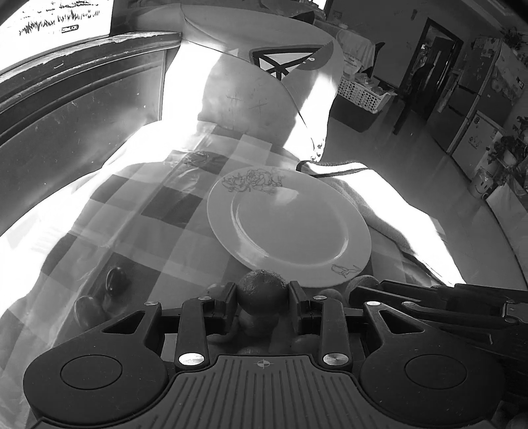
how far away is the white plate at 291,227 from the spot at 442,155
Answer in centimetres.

288.3

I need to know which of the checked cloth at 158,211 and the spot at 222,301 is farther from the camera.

checked cloth at 158,211

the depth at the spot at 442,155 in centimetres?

218.6

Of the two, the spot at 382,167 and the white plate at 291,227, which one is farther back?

spot at 382,167

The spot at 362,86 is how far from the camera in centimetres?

138.7

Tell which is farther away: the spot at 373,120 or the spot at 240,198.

spot at 373,120

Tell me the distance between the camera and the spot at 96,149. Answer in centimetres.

28.2

